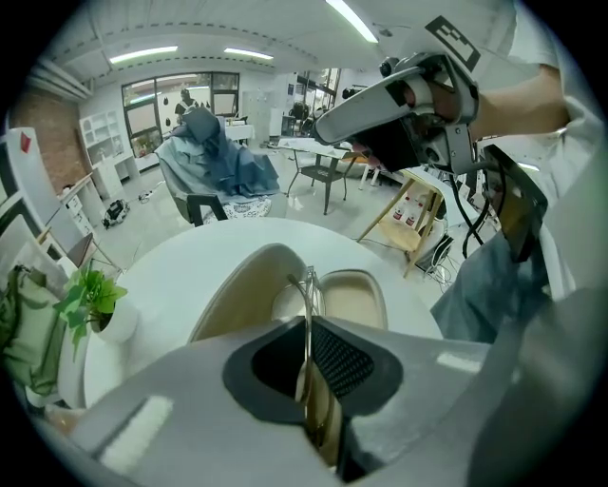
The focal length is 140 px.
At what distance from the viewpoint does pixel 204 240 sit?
0.651 ft

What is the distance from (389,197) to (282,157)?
2.375m

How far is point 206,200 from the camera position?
366 millimetres

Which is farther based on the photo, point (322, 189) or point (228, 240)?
point (322, 189)

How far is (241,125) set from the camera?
1.786 m

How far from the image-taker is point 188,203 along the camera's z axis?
36.9cm

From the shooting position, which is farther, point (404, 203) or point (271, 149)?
point (271, 149)

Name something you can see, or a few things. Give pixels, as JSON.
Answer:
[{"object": "thin metal-framed glasses", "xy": [309, 302]}]

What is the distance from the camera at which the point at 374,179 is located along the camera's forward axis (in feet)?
8.085

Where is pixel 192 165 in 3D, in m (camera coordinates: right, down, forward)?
(-0.489, -0.341, 0.480)

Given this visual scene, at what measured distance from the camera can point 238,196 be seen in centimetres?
67.8

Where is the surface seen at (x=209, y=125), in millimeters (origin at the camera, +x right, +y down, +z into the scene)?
(-392, -488, 418)

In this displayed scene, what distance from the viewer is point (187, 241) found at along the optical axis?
192 mm

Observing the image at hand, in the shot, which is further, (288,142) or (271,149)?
(271,149)

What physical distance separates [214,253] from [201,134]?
602mm

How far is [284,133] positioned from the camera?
420.3cm

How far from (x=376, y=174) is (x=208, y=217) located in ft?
9.514

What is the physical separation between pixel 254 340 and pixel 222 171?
0.717 m
